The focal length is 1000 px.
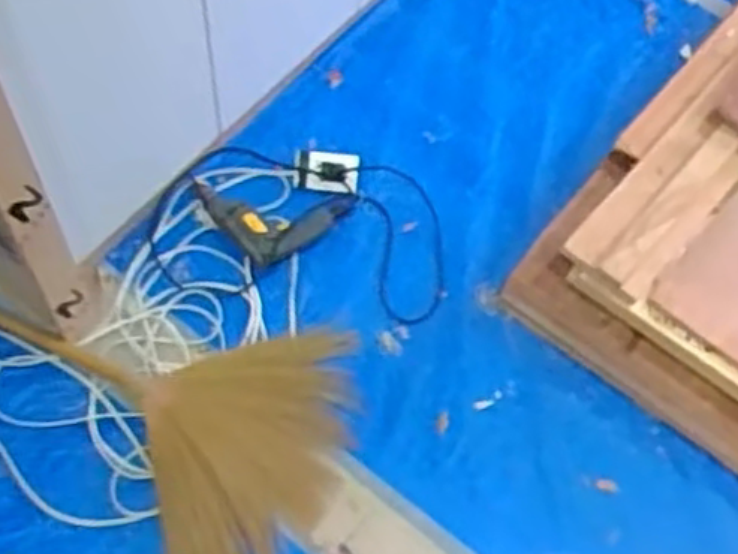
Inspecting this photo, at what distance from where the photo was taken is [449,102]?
2056 mm

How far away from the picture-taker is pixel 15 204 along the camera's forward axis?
136.1 cm

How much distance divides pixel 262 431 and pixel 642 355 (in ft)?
2.138

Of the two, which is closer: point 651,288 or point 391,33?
point 651,288

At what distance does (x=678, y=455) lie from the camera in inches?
65.91

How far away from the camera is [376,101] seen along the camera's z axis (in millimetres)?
2043

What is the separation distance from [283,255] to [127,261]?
280 millimetres

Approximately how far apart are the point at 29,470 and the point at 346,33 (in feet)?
3.423

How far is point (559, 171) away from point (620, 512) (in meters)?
0.693

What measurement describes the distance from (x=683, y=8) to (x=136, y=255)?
1.298m

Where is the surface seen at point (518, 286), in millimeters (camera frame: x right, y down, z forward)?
(262, 17, 1747)

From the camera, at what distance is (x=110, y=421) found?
5.391ft

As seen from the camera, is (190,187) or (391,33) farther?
(391,33)

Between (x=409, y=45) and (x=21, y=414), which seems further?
(x=409, y=45)

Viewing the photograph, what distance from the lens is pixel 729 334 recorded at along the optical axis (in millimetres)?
1649

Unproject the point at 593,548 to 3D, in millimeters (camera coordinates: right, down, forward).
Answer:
(369, 446, 1638)

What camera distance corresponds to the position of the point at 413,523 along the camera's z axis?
1.626m

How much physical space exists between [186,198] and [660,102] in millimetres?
901

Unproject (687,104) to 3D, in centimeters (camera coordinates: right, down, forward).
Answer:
(59.0, -32.0, 184.5)

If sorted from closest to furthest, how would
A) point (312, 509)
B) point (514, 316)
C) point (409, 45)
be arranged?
point (312, 509)
point (514, 316)
point (409, 45)

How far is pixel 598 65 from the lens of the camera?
2138 millimetres

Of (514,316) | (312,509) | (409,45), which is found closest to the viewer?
(312,509)

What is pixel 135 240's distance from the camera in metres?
1.816
